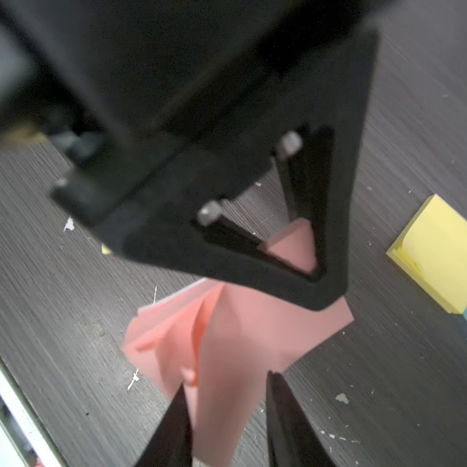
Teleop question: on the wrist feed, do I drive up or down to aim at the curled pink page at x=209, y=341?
up
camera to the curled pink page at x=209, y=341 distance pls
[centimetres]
8.7
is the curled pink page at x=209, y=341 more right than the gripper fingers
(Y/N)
N
